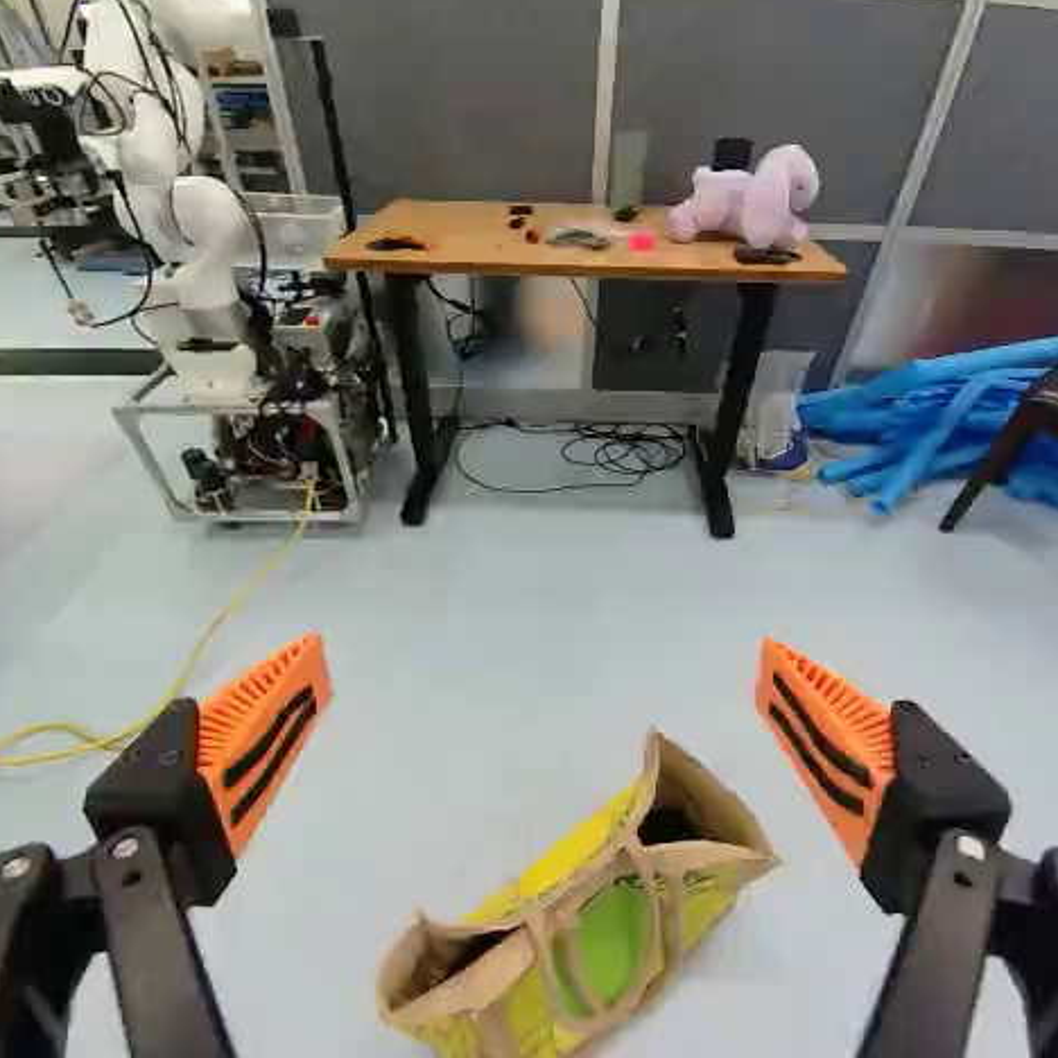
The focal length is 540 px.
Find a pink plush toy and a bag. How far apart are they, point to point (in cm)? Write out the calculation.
Pink plush toy: pixel (742, 204), depth ≈ 118.2 cm
Bag: pixel (577, 943), depth ≈ 67.7 cm
Difference in the image plane ≈ 131.1 cm
Depth difference = 118.2 − 67.7 = 50.5 cm
Total distance = √(difference in the image plane² + depth difference²) = √(131.1² + 50.5²) = 140.5 cm
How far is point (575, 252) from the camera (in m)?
1.135
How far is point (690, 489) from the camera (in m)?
1.702
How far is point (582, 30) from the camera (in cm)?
127.1
